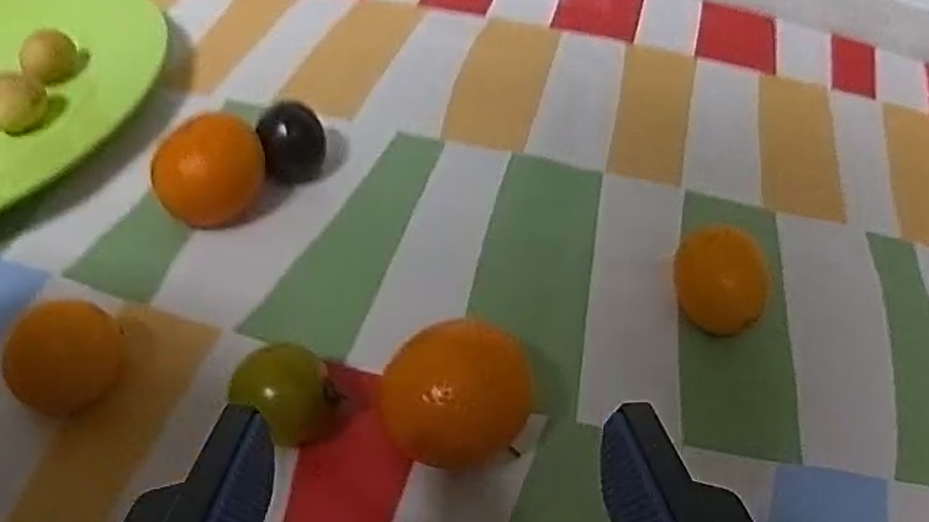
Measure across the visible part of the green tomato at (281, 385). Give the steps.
True size ≈ 2.9 cm
Opposite edges: (247, 355), (330, 430)
Size in the image = √((330 - 247)² + (430 - 355)²) = 112 px
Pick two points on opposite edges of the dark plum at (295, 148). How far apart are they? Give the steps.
True size ≈ 3.1 cm
Opposite edges: (283, 102), (304, 182)
Size in the image = √((304 - 283)² + (182 - 102)²) = 83 px
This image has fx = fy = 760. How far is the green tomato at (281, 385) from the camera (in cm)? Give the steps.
Depth = focal length · true size / size in the image = 760 · 2.9 / 112 = 19.7 cm
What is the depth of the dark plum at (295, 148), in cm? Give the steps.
Depth = focal length · true size / size in the image = 760 · 3.1 / 83 = 28.4 cm
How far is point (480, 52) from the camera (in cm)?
35.8
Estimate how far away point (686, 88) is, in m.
0.34
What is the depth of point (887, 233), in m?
0.27
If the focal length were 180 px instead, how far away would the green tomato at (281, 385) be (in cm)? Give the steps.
Depth = focal length · true size / size in the image = 180 · 2.9 / 112 = 4.7 cm
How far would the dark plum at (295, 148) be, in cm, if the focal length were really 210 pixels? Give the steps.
Depth = focal length · true size / size in the image = 210 · 3.1 / 83 = 7.8 cm
